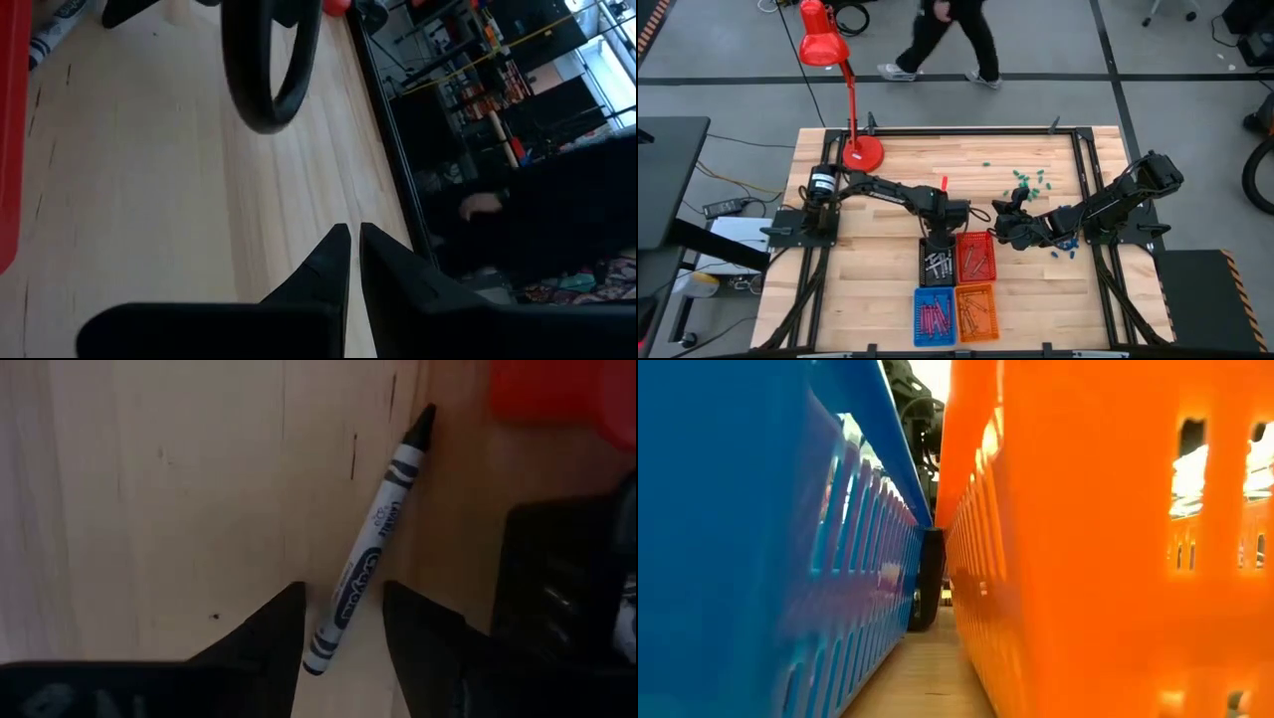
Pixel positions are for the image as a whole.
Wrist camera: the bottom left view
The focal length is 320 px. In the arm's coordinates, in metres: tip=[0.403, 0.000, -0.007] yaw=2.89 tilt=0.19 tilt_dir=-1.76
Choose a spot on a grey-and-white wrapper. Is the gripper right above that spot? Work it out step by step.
Grey-and-white wrapper: at (378, 529)
Spot straight below the gripper: (349, 598)
Error right in the picture ≈ 0.007 m
Error up in the picture ≈ 0.025 m
Picture right, in the arm's axes = (cos(yaw), sin(yaw)) = (cos(2.89), sin(2.89)) = (-0.969, 0.249)
Picture up, in the arm's axes = (-sin(yaw), cos(yaw)) = (-0.249, -0.969)
Move = error right × picture right + error up × picture up = 0.007 × (-0.969, 0.249) + 0.025 × (-0.249, -0.969) = (-0.013, -0.022) m
Target = tip + move = (0.403, 0.000) + (-0.013, -0.022) = (0.390, -0.022) m
Distance to move = √((-0.013)² + (-0.022)²) = 0.026 m
Lined up (within 0.02 m)? 0.026 ≥ 0.02, so no
